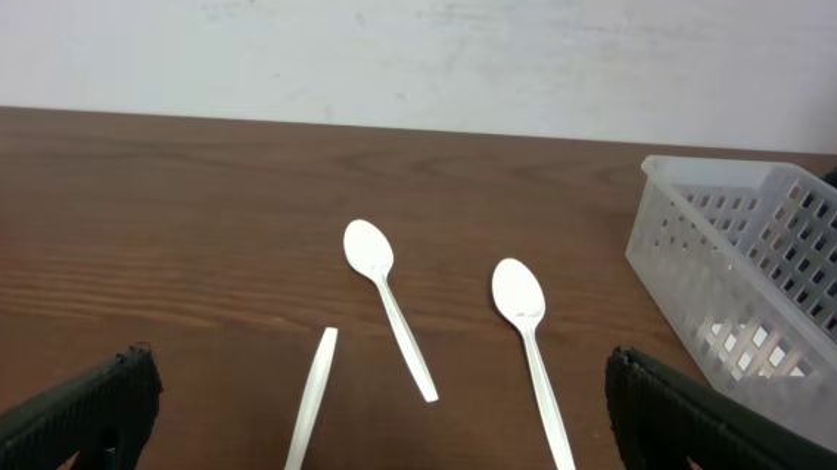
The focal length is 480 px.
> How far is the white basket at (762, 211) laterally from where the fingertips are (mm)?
Right: 313 millimetres.
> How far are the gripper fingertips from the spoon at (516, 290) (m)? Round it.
Roughly 0.28 metres.
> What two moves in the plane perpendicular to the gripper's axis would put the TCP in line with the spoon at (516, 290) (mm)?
Right: 103 millimetres, then down: 141 millimetres.
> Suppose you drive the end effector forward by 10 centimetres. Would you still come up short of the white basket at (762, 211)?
Yes.
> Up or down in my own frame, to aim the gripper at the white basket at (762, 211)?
Down.
